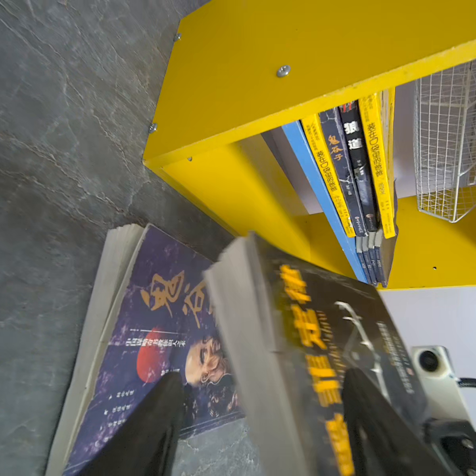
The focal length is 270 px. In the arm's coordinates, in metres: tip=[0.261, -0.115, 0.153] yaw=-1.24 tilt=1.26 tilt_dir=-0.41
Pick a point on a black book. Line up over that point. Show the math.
Black book: at (327, 330)
Going straight down, the gripper lands at: (26, 368)
Gap right in the picture ≈ 0.085 m
Gap up in the picture ≈ 0.017 m
Picture right, in the arm's axes = (cos(yaw), sin(yaw)) = (cos(-1.24), sin(-1.24)) = (0.325, -0.946)
Picture up, in the arm's axes = (-sin(yaw), cos(yaw)) = (0.946, 0.325)
Move = gap right × picture right + gap up × picture up = 0.085 × (0.325, -0.946) + 0.017 × (0.946, 0.325) = (0.044, -0.075) m
New position = tip + move = (0.261, -0.115) + (0.044, -0.075) = (0.305, -0.190) m
Length of the move = √(0.044² + (-0.075)²) = 0.087 m
Already lined up (within 0.02 m)? 0.087 ≥ 0.02, so no
